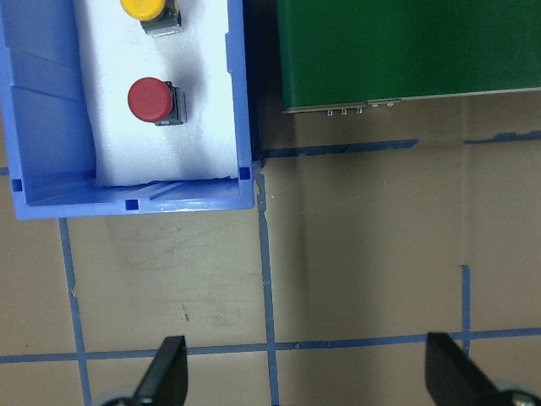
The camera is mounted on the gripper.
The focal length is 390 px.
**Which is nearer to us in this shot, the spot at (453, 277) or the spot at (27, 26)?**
spot at (27, 26)

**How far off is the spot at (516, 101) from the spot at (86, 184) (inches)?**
18.8

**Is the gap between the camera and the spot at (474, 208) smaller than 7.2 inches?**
Nope.

